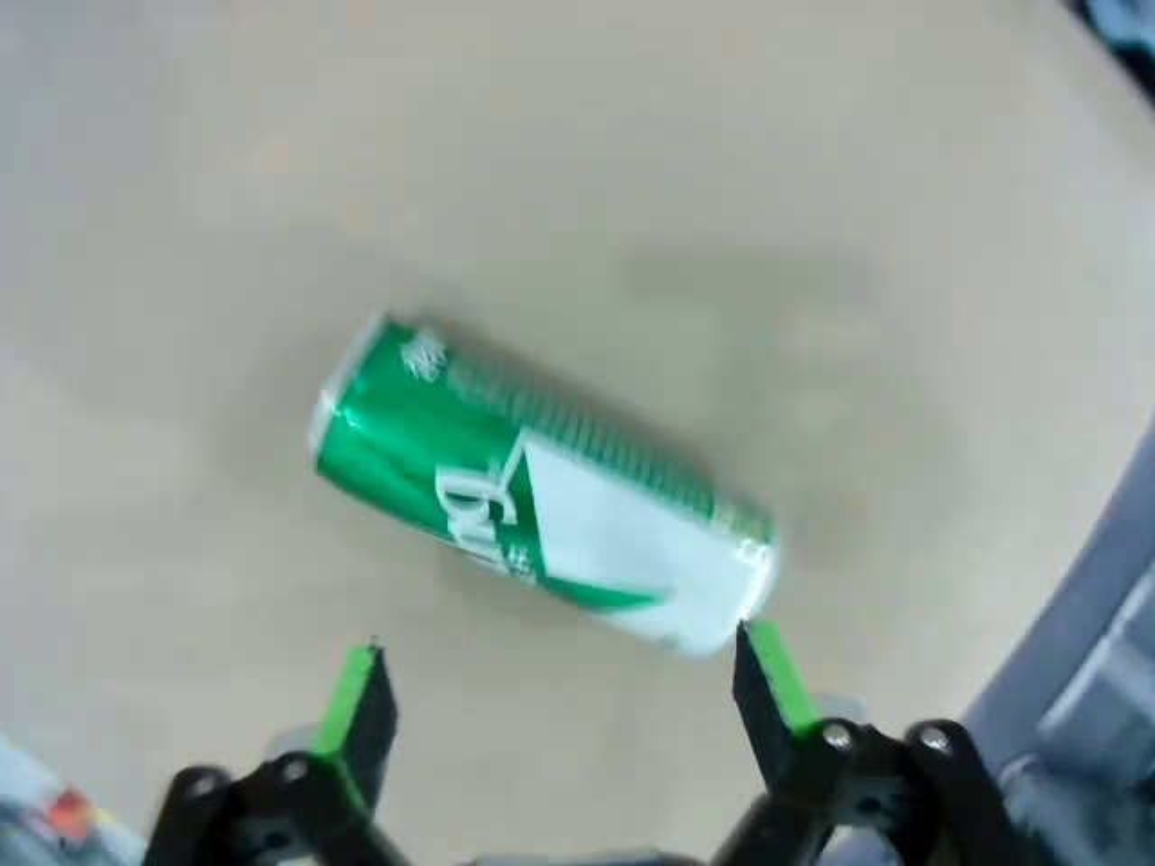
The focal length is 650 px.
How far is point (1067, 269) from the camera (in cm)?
20.6
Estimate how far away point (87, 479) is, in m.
0.213
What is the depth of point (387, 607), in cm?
23.1
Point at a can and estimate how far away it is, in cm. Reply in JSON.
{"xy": [430, 432], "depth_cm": 15.9}
